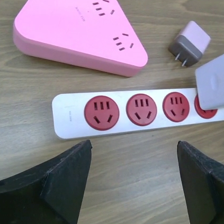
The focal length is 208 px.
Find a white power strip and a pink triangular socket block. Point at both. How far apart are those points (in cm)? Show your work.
White power strip: pixel (69, 118), depth ≈ 20.3 cm
Pink triangular socket block: pixel (77, 29), depth ≈ 20.3 cm
Gap in the image plane ≈ 8.8 cm
Depth gap = 20.3 - 20.3 = 0.0 cm
Total distance = √(gap in the image plane² + depth gap²) = √(8.8² + 0.0²) = 8.8 cm
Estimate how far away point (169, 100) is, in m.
0.24
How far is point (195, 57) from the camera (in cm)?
27.1
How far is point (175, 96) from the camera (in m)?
0.25
